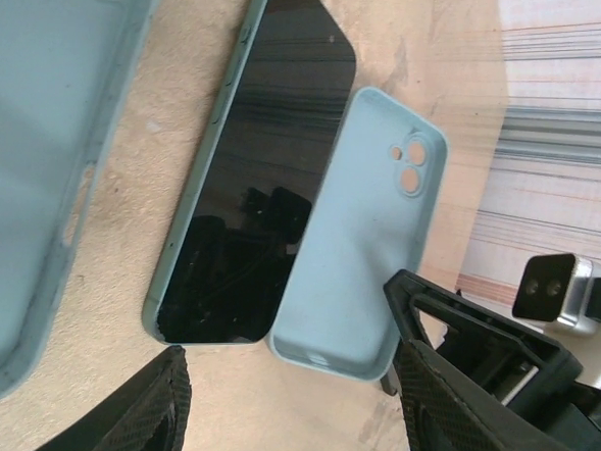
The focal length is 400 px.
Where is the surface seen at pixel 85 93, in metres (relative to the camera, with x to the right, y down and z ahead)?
(-0.056, -0.035, 0.102)

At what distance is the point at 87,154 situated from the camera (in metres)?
0.106

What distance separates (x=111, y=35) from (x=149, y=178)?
1.66 inches

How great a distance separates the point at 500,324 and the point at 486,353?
0.65 inches

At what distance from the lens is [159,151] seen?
12.8 cm

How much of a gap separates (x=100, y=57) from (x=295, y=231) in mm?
108

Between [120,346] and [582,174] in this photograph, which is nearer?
[120,346]

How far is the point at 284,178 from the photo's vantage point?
17.3 cm

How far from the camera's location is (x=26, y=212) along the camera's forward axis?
9.7 cm

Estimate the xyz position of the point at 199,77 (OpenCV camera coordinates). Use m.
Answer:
(-0.034, -0.051, 0.134)

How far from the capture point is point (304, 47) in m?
0.165

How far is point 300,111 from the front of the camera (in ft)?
0.564

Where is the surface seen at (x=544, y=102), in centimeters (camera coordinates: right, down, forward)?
(34.9, -17.6, 57.5)

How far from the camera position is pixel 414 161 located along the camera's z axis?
0.772 feet

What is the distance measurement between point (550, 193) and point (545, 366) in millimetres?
508

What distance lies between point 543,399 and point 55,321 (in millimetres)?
197

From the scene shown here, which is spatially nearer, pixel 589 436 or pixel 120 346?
pixel 120 346

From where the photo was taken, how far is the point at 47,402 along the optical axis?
0.373ft

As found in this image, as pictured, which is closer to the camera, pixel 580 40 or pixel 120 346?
pixel 120 346

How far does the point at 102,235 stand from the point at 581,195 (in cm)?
65.8

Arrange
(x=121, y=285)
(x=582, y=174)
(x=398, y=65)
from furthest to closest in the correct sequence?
1. (x=582, y=174)
2. (x=398, y=65)
3. (x=121, y=285)

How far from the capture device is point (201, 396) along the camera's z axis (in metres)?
0.170

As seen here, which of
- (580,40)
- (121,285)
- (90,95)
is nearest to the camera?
(90,95)
